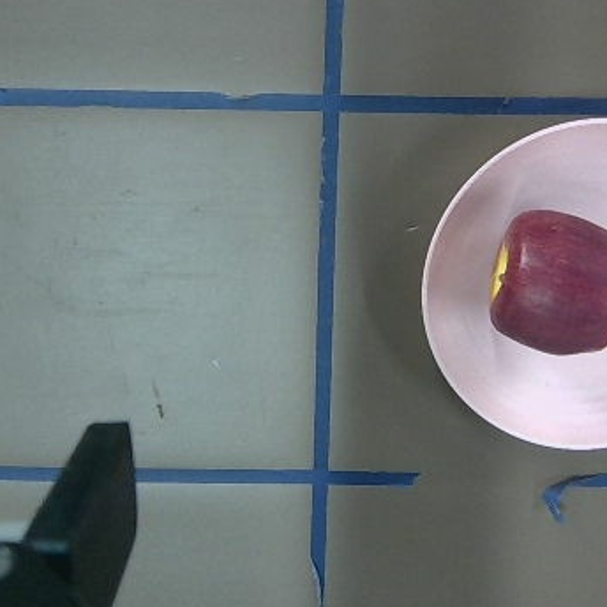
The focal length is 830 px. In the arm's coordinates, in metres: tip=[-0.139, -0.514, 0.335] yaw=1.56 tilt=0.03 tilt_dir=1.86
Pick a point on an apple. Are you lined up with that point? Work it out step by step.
Apple: at (562, 288)
Where the gripper would land: (337, 195)
Offset right in the picture ≈ 0.113 m
Offset up in the picture ≈ -0.039 m
Picture right, in the arm's axes = (cos(yaw), sin(yaw)) = (cos(1.56), sin(1.56)) = (0.011, 1.000)
Picture up, in the arm's axes = (-sin(yaw), cos(yaw)) = (-1.000, 0.011)
Move = offset right × picture right + offset up × picture up = 0.113 × (0.011, 1.000) + (-0.039) × (-1.000, 0.011) = (0.040, 0.113) m
Target = tip + move = (-0.139, -0.514) + (0.040, 0.113) = (-0.099, -0.401) m
Distance to move = √(0.040² + 0.113²) = 0.120 m
Lined up (within 0.02 m)? 0.120 ≥ 0.02, so no
